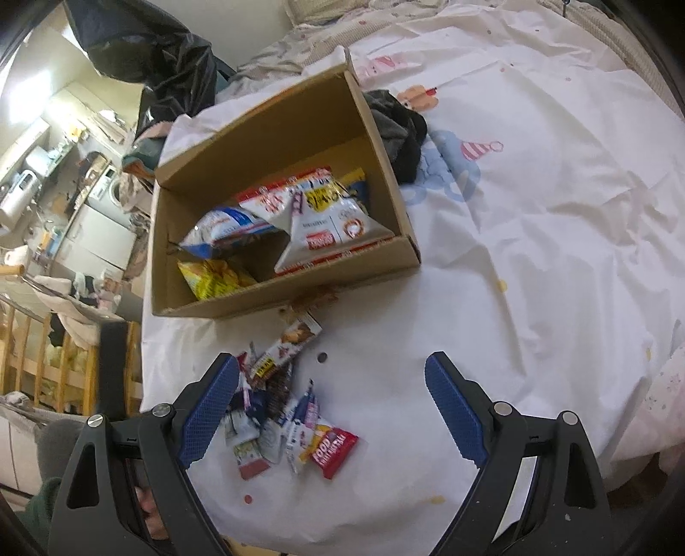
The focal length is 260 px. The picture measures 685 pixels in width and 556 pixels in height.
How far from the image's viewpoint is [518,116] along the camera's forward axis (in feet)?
0.68

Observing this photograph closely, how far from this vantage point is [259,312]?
0.29 meters

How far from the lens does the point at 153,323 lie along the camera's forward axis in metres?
0.41

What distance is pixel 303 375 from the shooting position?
23.8cm

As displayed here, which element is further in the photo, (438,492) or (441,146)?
(441,146)

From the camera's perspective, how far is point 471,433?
64 mm

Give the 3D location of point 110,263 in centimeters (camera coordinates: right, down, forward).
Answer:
(-213.4, -20.3, 186.4)

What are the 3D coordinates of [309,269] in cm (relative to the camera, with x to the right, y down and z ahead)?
(-1.5, -1.0, 17.6)

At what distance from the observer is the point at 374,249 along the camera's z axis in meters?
0.16

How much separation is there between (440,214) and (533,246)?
0.10 metres

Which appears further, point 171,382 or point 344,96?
point 171,382

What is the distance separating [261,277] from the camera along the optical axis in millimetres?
312

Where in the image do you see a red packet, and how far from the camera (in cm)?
(334, 451), 17.8 cm

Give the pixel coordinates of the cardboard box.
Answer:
(274, 300)

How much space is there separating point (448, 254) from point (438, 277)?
24 mm

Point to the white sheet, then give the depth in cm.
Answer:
(534, 265), 16.8 cm

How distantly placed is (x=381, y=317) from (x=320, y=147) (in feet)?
0.71

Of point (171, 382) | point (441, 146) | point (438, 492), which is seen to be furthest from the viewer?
point (171, 382)

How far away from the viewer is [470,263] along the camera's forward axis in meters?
0.20

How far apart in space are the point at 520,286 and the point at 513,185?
108 mm
